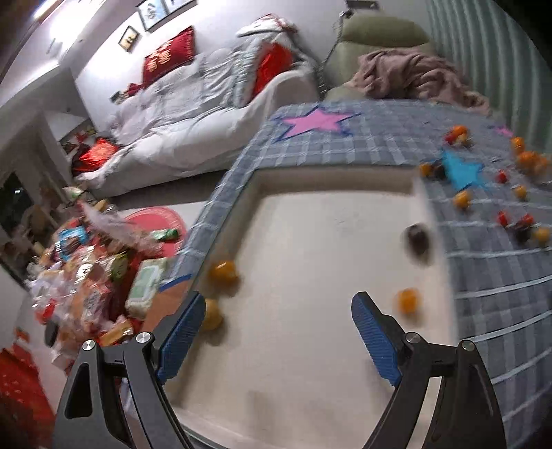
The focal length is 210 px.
Q1. Which is further off, pixel (314, 98) or pixel (199, 183)?
A1. Between pixel (314, 98) and pixel (199, 183), the greater distance from the camera belongs to pixel (199, 183).

Q2. Which is further off, pixel (157, 106) or pixel (321, 269)?
A2. Between pixel (157, 106) and pixel (321, 269), the greater distance from the camera belongs to pixel (157, 106).

Q3. Which is further off, pixel (113, 156) or pixel (441, 255)?
A3. Between pixel (113, 156) and pixel (441, 255), the greater distance from the camera belongs to pixel (113, 156).

Q4. Estimate how far from the lens pixel (270, 407) is. Measure in mm.
A4. Pixel (270, 407) has a depth from the camera of 118 mm.

